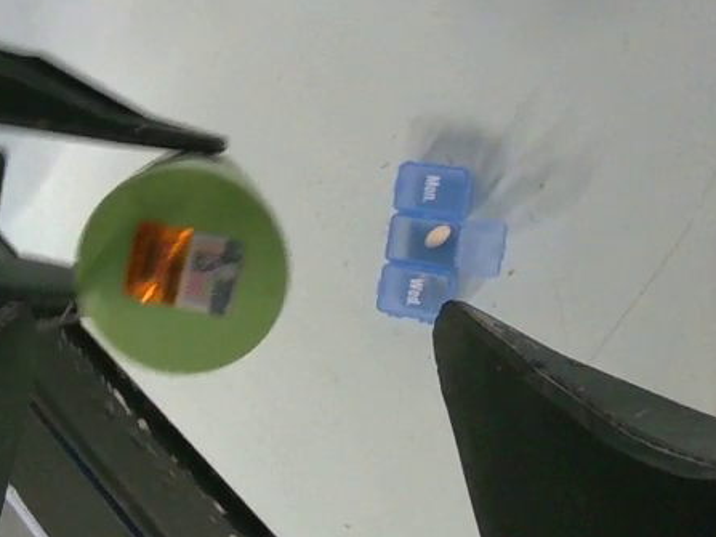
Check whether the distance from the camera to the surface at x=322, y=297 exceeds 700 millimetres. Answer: no
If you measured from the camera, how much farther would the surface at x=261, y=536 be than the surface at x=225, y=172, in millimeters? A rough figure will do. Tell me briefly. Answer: About 279 millimetres further away.
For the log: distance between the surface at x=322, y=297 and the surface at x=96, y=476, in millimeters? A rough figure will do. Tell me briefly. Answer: Roughly 208 millimetres.
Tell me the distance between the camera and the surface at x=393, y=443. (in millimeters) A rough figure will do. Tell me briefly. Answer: Depth: 409 millimetres.
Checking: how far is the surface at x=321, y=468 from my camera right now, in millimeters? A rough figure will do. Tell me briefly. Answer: That's 421 millimetres.
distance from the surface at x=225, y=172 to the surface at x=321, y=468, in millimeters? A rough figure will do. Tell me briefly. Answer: 302 millimetres or so.
